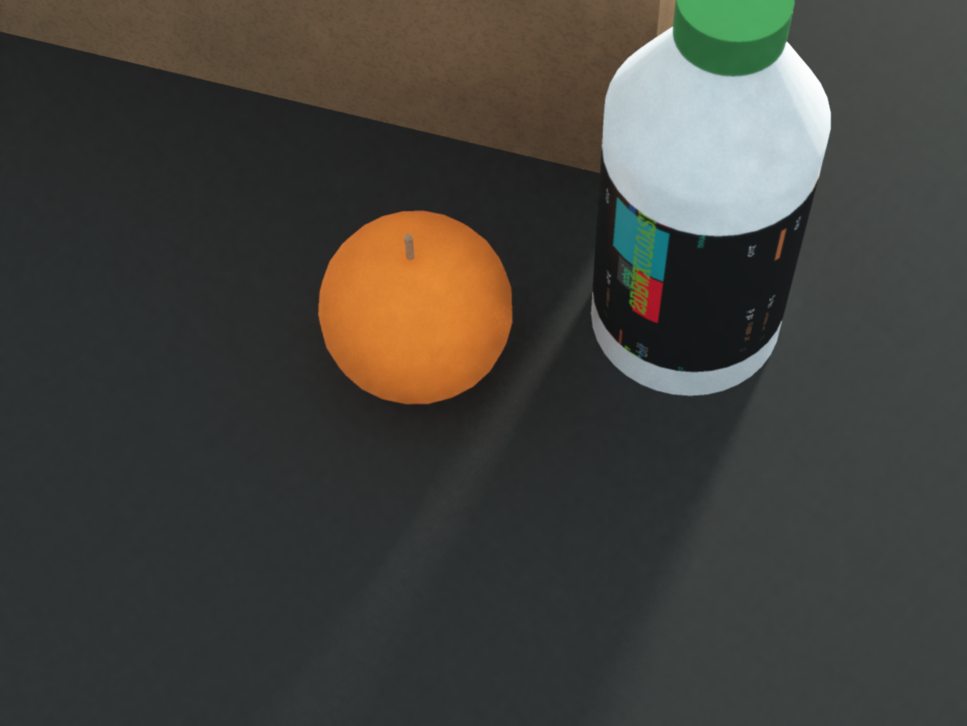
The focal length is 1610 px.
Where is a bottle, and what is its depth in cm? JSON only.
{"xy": [705, 195], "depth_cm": 43.3}
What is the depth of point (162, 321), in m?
0.54
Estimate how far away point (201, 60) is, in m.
0.59
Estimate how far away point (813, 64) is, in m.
0.59
